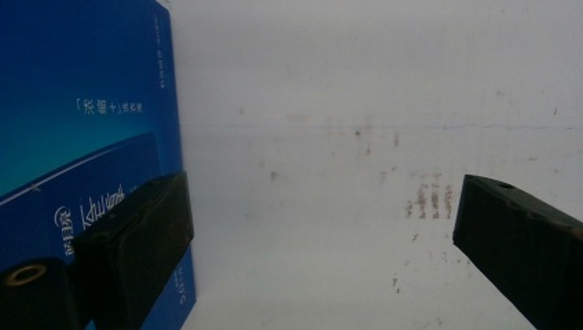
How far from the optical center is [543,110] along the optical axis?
0.767ft

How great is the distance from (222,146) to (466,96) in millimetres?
199

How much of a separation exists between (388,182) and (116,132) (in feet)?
0.649

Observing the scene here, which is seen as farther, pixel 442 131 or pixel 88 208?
pixel 442 131

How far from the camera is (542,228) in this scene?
0.200ft

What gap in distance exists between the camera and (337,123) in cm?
24.0

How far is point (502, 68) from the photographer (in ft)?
0.749

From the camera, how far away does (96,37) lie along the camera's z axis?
0.139m

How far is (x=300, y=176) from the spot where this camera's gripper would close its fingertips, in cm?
13.5

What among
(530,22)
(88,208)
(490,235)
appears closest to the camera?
(490,235)

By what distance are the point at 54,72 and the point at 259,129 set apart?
144 mm

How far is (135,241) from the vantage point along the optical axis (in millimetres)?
65

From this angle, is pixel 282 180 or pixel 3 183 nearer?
pixel 3 183

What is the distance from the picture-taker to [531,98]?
0.232 metres

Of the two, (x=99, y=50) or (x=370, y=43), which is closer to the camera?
(x=99, y=50)

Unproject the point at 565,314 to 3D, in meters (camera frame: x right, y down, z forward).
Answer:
(0.057, 0.031, 0.062)

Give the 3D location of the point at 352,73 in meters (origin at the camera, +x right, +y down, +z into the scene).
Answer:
(0.047, -0.071, 0.232)

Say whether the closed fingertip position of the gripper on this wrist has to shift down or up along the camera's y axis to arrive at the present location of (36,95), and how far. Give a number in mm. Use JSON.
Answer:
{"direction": "up", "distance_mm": 33}

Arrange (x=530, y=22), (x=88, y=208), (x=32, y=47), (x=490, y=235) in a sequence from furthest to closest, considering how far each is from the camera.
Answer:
(x=530, y=22) > (x=88, y=208) > (x=32, y=47) > (x=490, y=235)

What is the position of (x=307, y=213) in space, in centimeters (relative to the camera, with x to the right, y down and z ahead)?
(1.3, 4.1, 25.5)

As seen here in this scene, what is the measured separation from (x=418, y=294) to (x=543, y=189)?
13.8 centimetres

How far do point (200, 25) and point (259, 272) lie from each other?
211mm

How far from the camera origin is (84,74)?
13.1 cm

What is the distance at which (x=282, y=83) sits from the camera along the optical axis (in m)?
0.235

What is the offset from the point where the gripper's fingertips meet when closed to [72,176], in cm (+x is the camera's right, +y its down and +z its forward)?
(-10.1, -0.3, 1.0)

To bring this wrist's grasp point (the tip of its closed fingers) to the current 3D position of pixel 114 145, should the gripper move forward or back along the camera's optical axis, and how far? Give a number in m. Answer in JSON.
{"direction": "forward", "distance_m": 0.040}

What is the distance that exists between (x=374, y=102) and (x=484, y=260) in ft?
0.572
